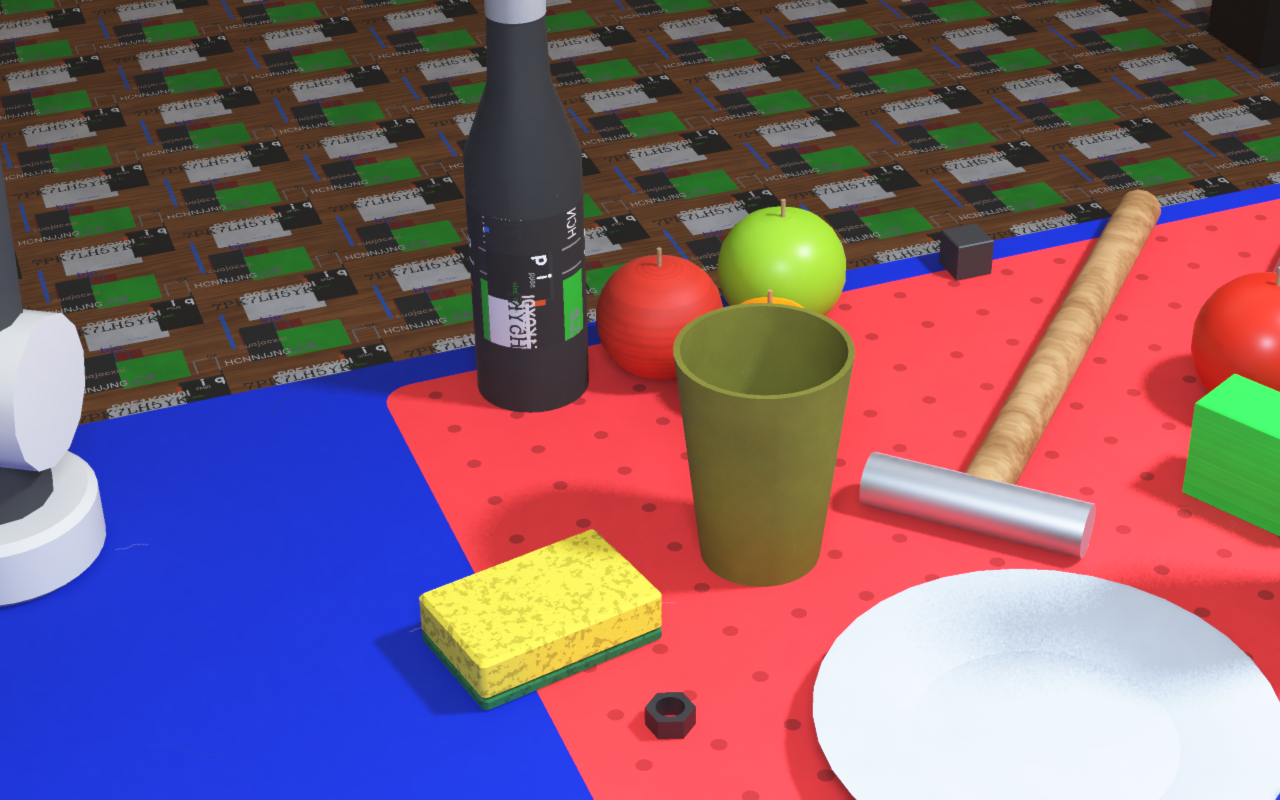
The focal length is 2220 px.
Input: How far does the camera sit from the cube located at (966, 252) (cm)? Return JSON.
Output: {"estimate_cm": 127.0}
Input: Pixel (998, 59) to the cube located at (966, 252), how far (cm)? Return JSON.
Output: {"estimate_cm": 175.2}
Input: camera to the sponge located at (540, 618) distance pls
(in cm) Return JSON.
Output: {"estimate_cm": 98.5}
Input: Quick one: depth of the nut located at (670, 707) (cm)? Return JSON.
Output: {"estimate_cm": 96.8}
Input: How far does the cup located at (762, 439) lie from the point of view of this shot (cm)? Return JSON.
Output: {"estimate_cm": 98.6}
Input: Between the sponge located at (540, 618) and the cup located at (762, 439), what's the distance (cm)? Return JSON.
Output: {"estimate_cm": 12.6}
